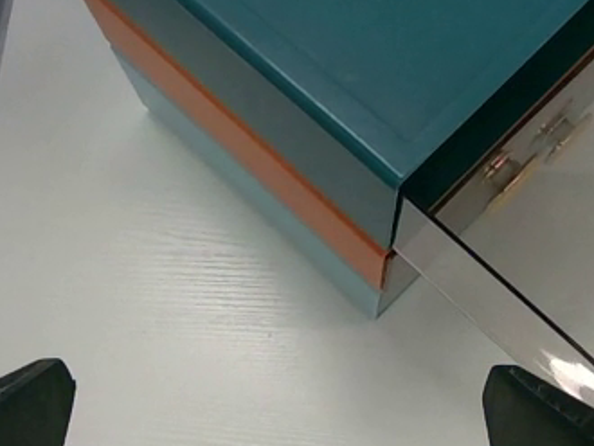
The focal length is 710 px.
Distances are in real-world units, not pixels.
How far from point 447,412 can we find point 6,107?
38.6cm

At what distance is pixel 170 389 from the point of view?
450 mm

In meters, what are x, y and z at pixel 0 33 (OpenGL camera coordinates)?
(-0.227, 0.145, -0.557)

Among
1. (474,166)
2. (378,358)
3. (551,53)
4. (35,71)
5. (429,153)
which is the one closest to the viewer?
(429,153)

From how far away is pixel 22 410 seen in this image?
0.123 metres

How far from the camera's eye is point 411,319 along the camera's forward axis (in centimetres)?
45.3

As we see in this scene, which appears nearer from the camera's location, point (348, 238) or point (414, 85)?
point (414, 85)

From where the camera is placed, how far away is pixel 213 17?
25.9cm

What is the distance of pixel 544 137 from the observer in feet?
1.294

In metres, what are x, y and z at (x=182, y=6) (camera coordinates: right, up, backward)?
(-0.041, 0.078, -0.264)

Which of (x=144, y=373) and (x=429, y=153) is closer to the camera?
(x=429, y=153)

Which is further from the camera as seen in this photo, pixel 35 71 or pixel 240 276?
pixel 35 71

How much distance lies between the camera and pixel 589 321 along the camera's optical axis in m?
0.442

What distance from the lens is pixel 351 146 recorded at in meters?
0.241

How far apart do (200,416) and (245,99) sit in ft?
0.761

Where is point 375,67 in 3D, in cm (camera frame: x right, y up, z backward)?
(2.7, 5.3, -24.9)

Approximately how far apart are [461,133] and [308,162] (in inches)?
2.69

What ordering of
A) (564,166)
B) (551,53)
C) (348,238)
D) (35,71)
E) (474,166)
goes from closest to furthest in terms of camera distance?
(551,53), (474,166), (348,238), (564,166), (35,71)

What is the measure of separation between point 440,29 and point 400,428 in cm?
26.4

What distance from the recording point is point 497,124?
10.75 inches

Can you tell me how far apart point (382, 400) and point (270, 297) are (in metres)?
0.099

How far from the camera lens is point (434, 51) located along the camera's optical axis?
9.81 inches

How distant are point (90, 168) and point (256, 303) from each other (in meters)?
0.158
